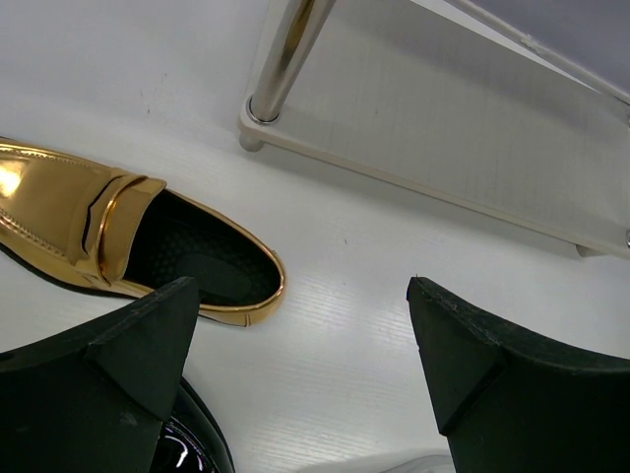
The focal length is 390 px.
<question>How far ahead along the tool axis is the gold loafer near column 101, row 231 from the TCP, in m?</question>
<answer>about 0.092 m</answer>
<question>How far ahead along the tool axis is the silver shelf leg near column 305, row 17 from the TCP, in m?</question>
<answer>about 0.149 m</answer>
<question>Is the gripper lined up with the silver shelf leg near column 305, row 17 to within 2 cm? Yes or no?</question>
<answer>no</answer>
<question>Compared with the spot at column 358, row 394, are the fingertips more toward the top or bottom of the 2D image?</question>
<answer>top</answer>
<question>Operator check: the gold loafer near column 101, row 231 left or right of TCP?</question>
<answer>left</answer>
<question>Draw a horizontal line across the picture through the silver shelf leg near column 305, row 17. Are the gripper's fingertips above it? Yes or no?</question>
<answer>no</answer>
